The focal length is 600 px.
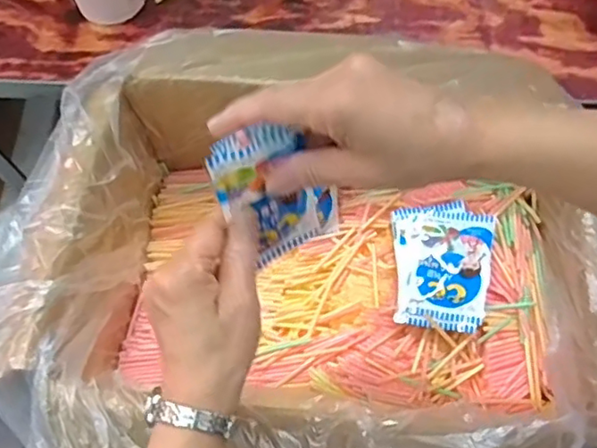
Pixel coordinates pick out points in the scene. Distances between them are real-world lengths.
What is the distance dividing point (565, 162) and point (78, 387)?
1.108ft

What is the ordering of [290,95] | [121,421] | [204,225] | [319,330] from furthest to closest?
[319,330] → [121,421] → [204,225] → [290,95]

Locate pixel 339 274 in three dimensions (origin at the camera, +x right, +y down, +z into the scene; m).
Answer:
(0.041, 0.050, 0.575)

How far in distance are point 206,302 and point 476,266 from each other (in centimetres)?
28.3

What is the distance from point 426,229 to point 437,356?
0.120 m

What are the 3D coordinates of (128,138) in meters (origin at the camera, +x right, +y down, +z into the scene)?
(-0.149, -0.074, 0.548)

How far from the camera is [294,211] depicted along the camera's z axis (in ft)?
1.282

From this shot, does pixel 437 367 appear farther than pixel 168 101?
No

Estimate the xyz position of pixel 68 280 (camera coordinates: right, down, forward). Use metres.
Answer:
(-0.169, 0.043, 0.457)

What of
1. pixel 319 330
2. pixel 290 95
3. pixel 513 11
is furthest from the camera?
pixel 513 11

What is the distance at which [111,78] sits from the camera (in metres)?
0.518

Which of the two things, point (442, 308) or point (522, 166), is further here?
point (442, 308)

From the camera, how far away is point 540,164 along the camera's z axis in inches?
12.30

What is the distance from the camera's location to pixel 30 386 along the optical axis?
0.419 metres

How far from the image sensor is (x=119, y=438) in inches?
15.46

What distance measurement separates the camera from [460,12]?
646mm

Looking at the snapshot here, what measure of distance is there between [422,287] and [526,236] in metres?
0.115

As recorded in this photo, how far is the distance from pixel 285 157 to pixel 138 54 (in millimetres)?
225

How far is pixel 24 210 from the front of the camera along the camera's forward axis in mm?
522

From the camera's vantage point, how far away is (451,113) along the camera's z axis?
1.019ft

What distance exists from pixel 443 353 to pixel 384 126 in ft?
0.871

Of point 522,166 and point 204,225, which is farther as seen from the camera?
point 204,225
